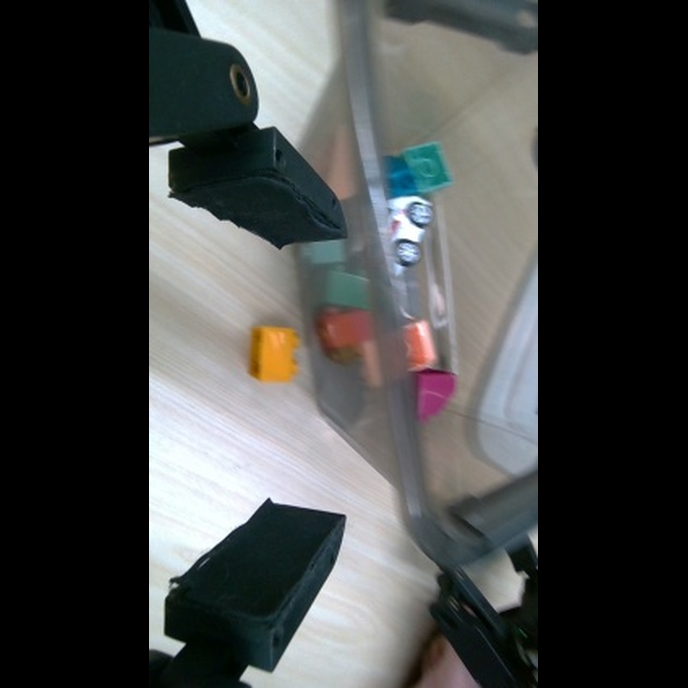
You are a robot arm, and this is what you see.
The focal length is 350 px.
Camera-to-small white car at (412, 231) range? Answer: 0.223 meters
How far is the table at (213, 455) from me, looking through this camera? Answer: 0.219 meters
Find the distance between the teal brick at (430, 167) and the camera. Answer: 0.253 meters
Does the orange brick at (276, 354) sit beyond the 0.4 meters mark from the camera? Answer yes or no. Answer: no
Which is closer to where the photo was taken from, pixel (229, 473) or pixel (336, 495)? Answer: pixel (229, 473)
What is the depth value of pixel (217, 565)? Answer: 0.077 meters
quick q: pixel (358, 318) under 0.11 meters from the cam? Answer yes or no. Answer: no
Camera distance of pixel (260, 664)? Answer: 0.062 meters
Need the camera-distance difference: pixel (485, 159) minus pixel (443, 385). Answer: 0.061 meters
